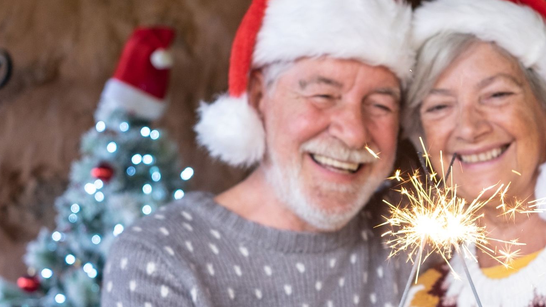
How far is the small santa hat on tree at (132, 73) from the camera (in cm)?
277.9
